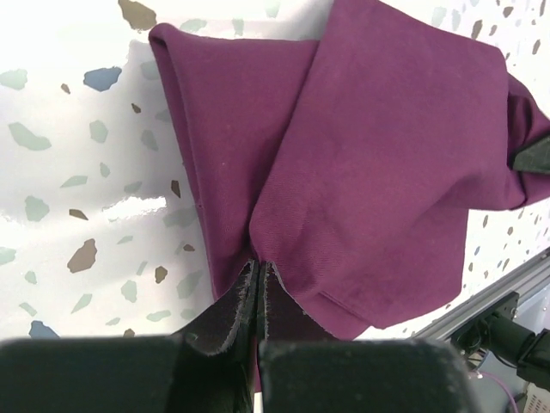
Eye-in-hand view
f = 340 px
1. Which is nearer to the camera, would you say: the surface at (x=58, y=39) or the surface at (x=147, y=298)? Format: JSON
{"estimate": "surface at (x=58, y=39)"}
2. Which is nearer to the camera, would you say: the surface at (x=522, y=273) or the surface at (x=455, y=173)? Format: JSON
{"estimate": "surface at (x=455, y=173)"}
3. Which is nearer to the camera, would you say: the surface at (x=184, y=258) or the surface at (x=384, y=61)? Format: JSON
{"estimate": "surface at (x=384, y=61)"}
